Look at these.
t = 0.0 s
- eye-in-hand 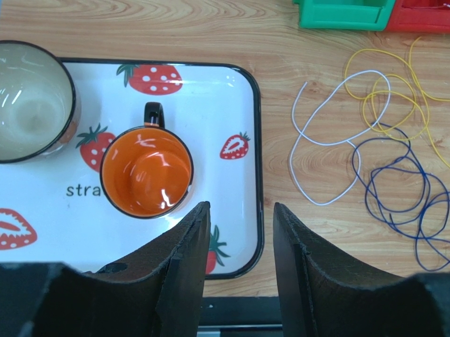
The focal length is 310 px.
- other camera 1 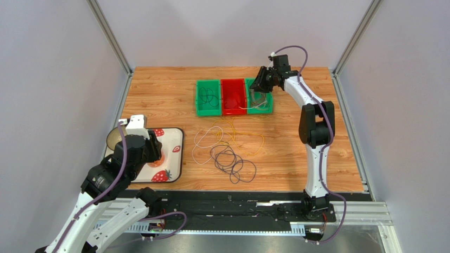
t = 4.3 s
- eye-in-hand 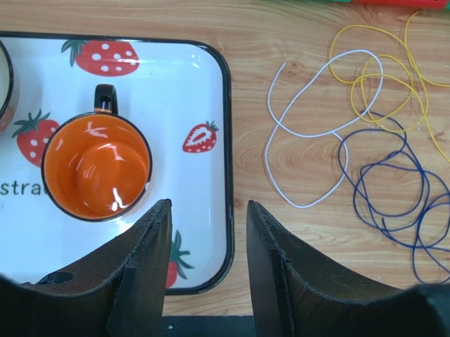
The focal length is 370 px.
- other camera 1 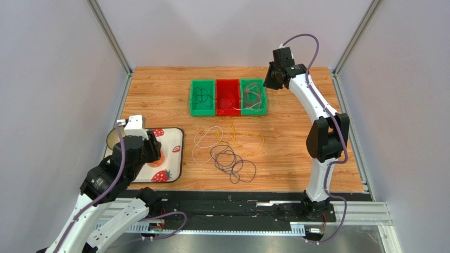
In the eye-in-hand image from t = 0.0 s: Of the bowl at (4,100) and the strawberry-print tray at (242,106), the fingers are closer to the strawberry-print tray.
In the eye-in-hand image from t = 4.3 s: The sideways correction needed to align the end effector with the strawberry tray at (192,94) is 2.2 centimeters left.
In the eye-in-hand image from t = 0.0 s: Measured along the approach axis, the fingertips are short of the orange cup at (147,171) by 15.4 centimeters.
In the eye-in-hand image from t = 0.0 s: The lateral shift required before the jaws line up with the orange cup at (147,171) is 11.6 centimeters left.
